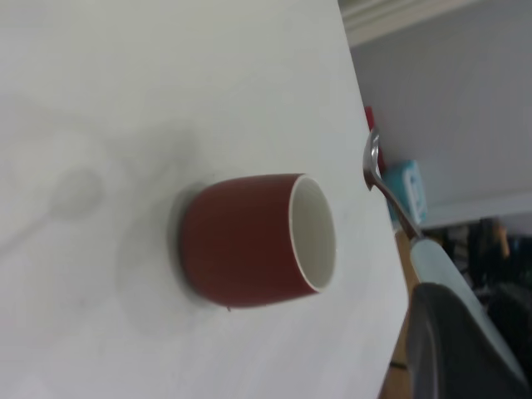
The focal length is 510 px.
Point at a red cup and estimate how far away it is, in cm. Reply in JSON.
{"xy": [258, 244], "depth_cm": 31.1}
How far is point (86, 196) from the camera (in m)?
0.287
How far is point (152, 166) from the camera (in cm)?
34.0
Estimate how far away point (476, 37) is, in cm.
120.1
